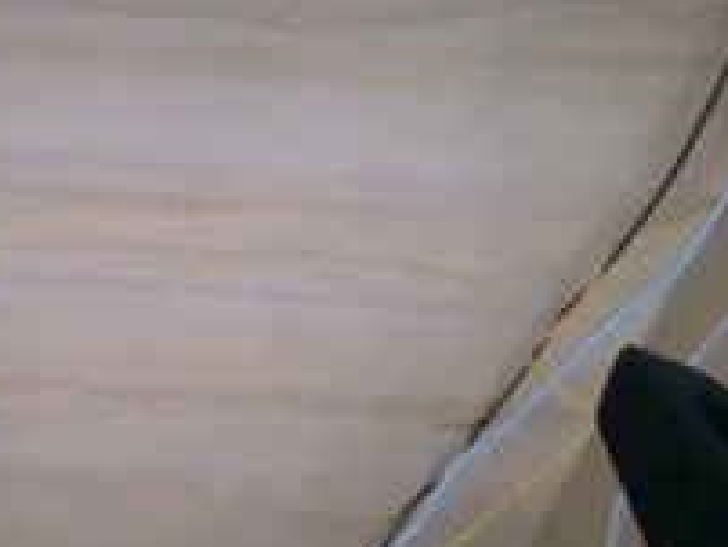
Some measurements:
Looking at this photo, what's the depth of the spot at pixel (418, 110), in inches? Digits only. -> 34.9
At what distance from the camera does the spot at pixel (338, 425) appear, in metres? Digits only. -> 1.064
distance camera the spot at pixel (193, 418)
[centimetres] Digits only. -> 102.3
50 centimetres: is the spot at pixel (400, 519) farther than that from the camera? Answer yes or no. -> yes
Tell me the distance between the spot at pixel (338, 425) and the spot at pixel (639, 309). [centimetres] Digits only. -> 25.1
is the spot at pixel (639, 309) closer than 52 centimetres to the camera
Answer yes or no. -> no
